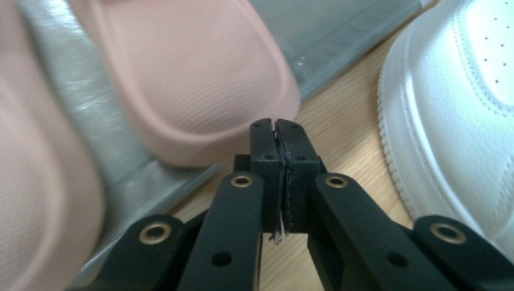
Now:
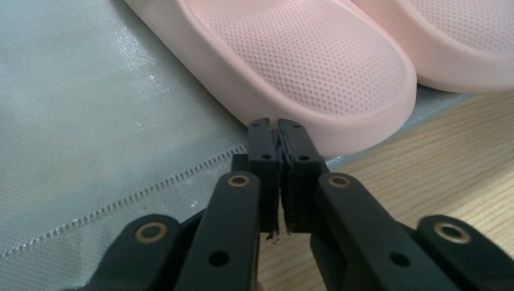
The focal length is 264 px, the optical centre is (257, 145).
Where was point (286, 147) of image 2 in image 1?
on the gripper
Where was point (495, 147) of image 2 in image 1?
hidden
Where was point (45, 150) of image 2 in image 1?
out of view
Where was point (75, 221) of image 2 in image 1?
out of view
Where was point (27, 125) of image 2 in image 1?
out of view
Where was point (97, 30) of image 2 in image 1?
out of view
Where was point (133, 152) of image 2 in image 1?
out of view
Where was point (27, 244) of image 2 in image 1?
out of view
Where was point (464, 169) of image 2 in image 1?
hidden
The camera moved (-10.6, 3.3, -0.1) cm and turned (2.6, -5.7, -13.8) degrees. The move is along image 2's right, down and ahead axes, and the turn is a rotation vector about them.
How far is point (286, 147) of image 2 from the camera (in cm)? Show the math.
In image 1: it moves with the camera, so can't triangulate
Depth ≈ 8.5 cm
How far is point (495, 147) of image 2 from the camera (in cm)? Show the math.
In image 1: hidden, so can't triangulate
Depth ≈ 13.9 cm
